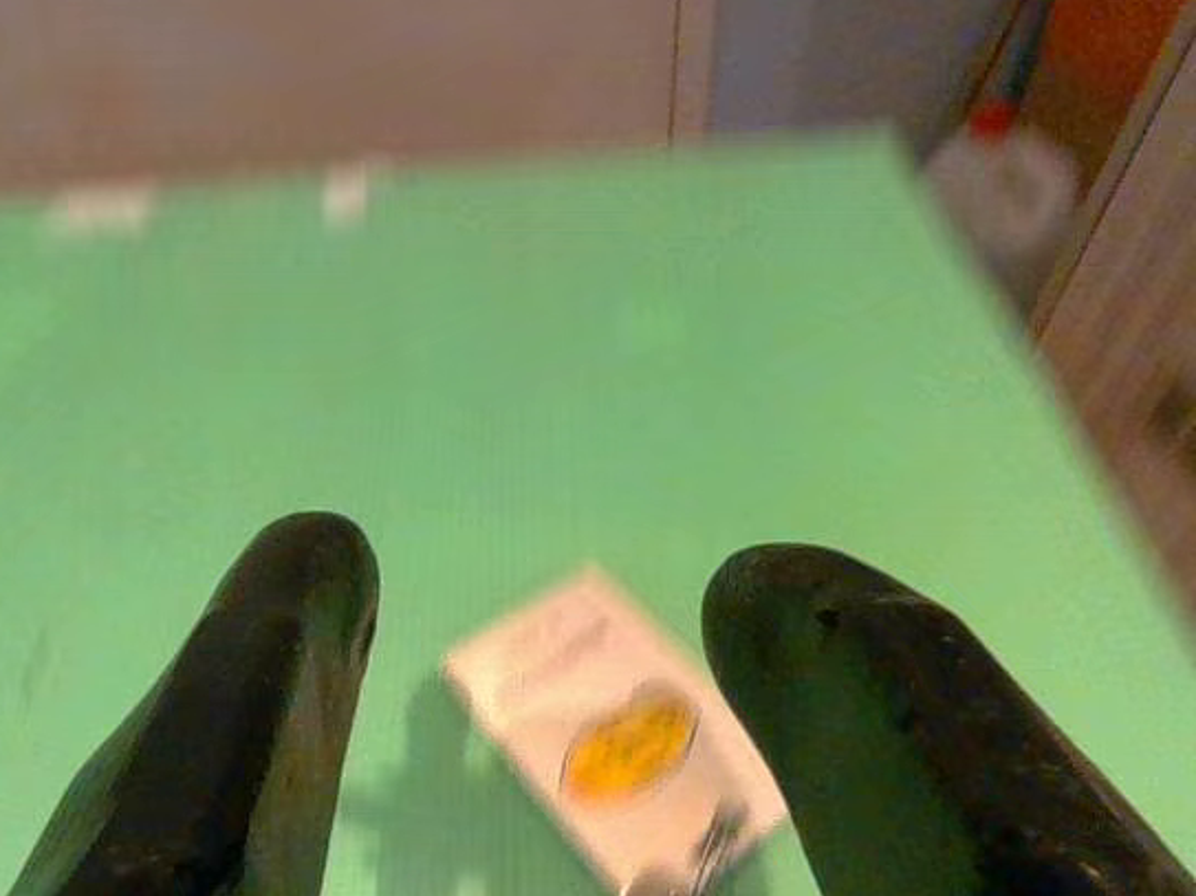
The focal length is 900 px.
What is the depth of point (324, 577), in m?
0.088
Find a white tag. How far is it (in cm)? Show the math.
Position in the image: (609, 723)
Opposite edges: (522, 610), (702, 836)
Size in the image = sqrt((702 - 522)^2 + (836 - 610)^2) = 289 px
Actual size: about 6.9 cm
Depth = focal length * actual size / size in the image = 900 * 6.9 / 289 = 21.5 cm
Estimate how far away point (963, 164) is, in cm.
83.2
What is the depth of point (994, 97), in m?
0.801
